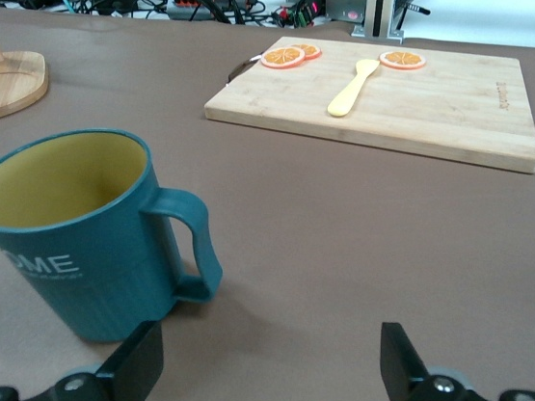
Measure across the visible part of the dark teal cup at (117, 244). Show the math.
Real size ≈ 12.1 cm
Opposite edges: (28, 144), (173, 306)
Apparent size = √((173 - 28)² + (306 - 144)²) = 217 px
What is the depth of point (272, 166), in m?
0.343
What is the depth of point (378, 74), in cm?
45.0
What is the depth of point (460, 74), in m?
0.445
